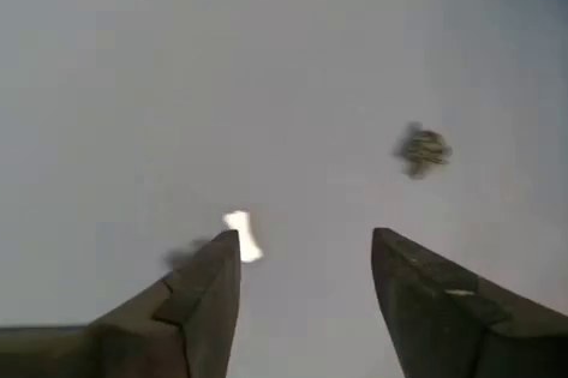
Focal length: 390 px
Q1. Side of the white bone with respect to the end effector: left or right?
A1. The answer is left.

Q2. What is the projected distance from the fingertips to the white bone along the approach direction?
A2. 8.4 centimeters more.

